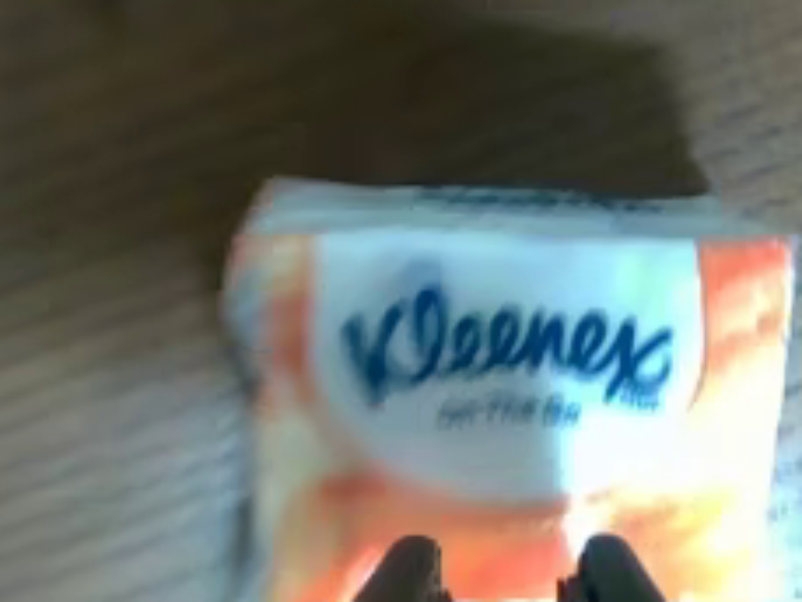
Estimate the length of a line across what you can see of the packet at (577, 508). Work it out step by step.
Physical span ≈ 4.9 cm
Endpoints: (255, 495), (766, 517)
Span in pixels = √((766 − 255)² + (517 − 495)²) = 511 px
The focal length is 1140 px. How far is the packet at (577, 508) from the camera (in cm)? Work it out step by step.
Depth = focal length × physical span ÷ span in pixels = 1140 × 4.9 ÷ 511 = 10.9 cm
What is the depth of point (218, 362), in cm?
13.0
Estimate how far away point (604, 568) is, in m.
0.085
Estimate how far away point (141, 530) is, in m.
0.133
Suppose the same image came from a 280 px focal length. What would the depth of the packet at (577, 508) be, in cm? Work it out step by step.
Depth = focal length × physical span ÷ span in pixels = 280 × 4.9 ÷ 511 = 2.7 cm
